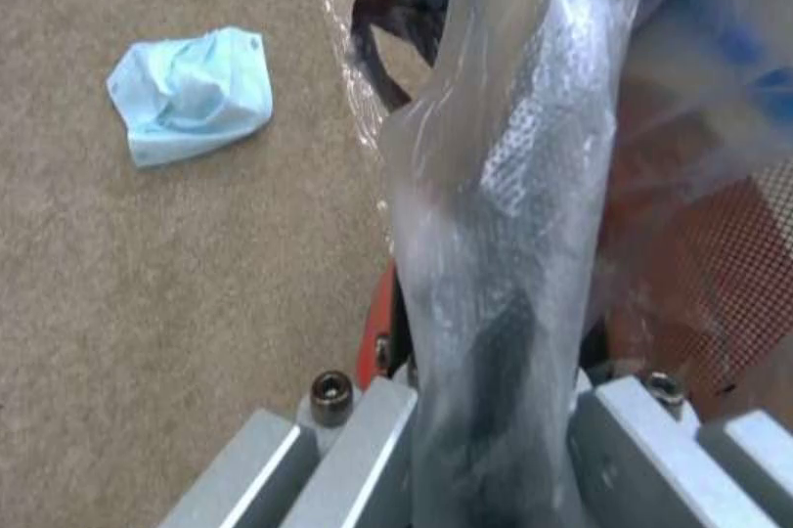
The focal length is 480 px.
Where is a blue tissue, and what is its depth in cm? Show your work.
Pixel: (187, 96)
Edges: (118, 109), (269, 81)
Size in the image = √((269 − 118)² + (109 − 81)²) = 154 px
Physical size ≈ 12.0 cm
Depth = focal length × physical size ÷ size in the image = 480 × 12.0 ÷ 154 = 37.4 cm
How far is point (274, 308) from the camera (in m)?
0.358
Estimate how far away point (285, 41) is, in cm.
42.0
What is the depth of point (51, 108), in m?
0.381
